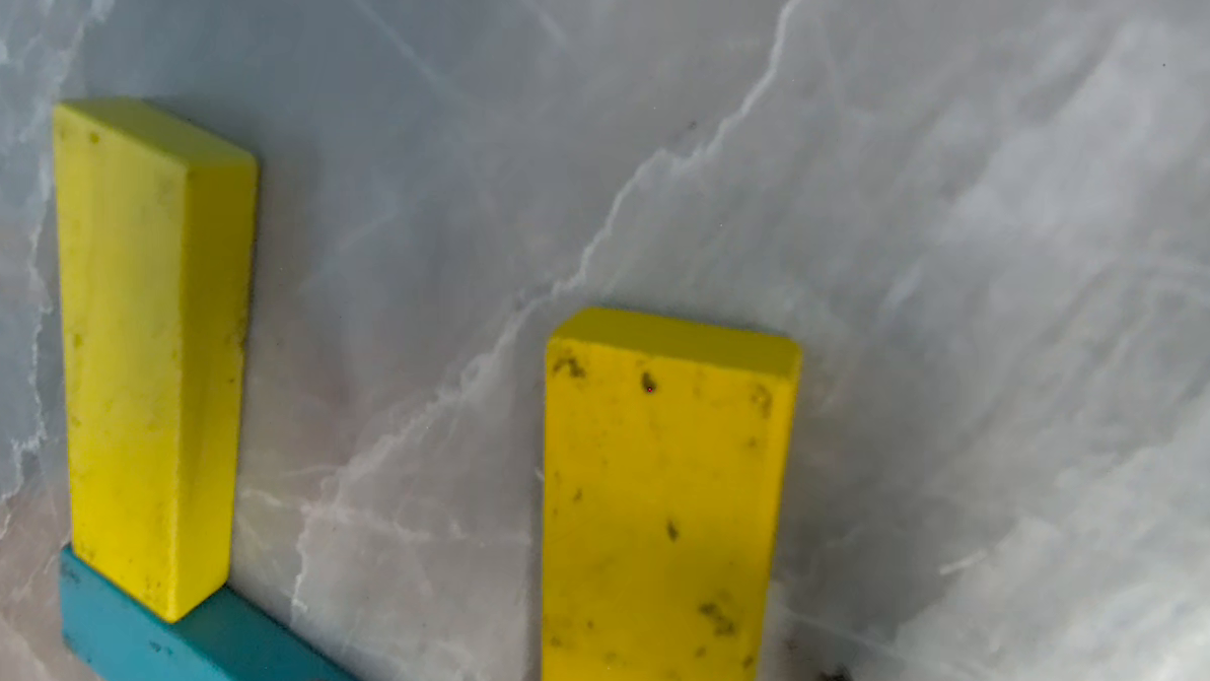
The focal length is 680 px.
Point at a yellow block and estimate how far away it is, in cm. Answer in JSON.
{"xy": [670, 398], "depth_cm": 8.0}
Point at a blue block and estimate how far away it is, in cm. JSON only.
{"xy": [210, 672], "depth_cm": 13.6}
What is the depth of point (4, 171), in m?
0.142
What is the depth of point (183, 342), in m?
0.112
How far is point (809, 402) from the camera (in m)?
0.089
